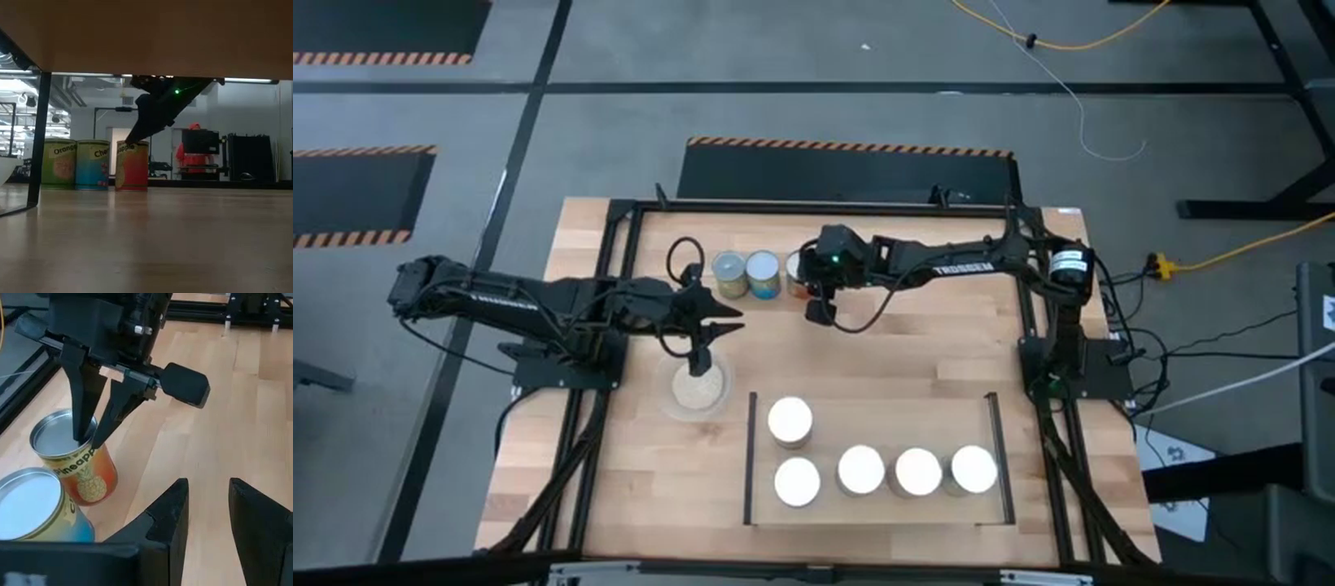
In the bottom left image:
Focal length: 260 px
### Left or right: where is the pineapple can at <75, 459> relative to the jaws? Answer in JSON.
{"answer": "left"}

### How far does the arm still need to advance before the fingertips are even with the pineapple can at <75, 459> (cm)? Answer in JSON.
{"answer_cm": 13.7}

